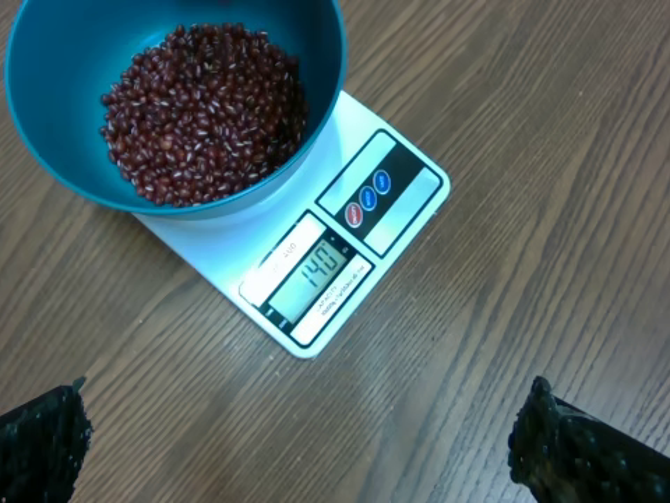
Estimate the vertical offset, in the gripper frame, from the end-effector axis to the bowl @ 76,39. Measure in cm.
up: 6.8
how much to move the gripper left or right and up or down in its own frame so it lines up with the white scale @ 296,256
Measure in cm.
left: 0.7, then down: 5.3
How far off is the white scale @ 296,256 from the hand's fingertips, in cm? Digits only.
18.8
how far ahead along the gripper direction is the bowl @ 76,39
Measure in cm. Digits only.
21.2
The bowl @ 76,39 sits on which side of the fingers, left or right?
left
